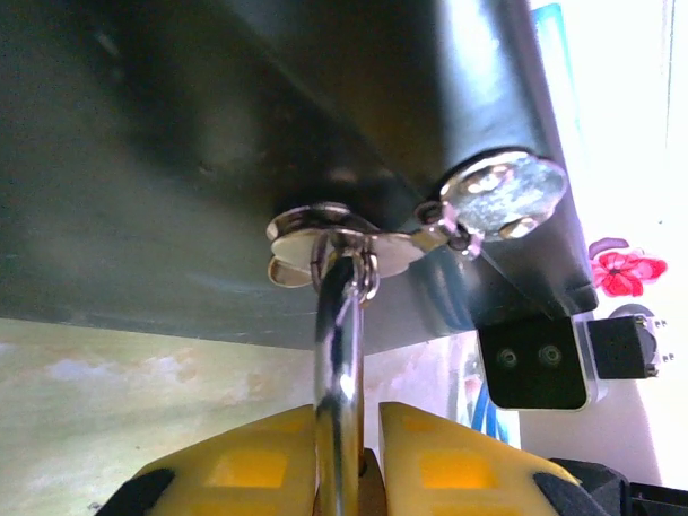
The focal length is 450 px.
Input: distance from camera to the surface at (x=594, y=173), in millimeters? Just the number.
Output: 360
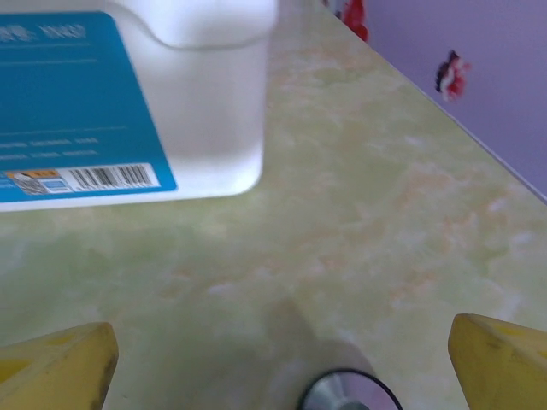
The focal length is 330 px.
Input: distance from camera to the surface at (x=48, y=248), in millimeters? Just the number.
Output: 189
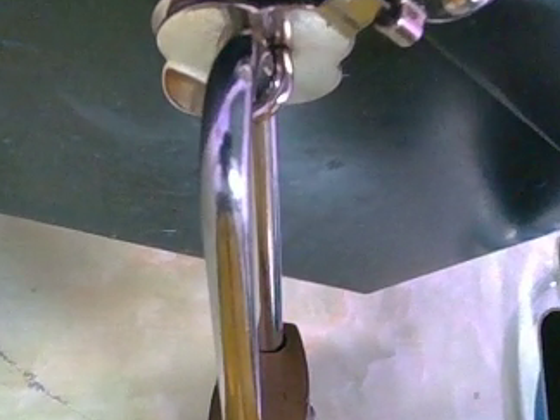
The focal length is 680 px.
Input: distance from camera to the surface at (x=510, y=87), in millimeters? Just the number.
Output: 101
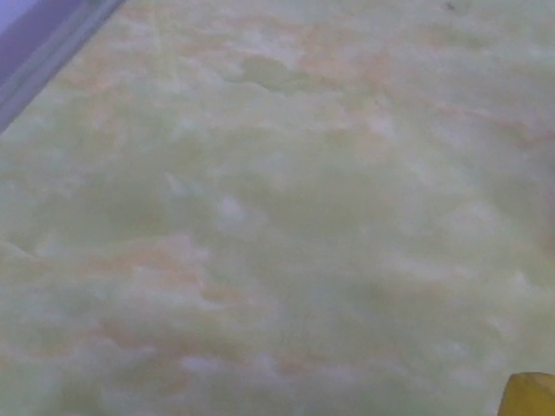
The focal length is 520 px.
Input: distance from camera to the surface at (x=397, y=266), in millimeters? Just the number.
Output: 207
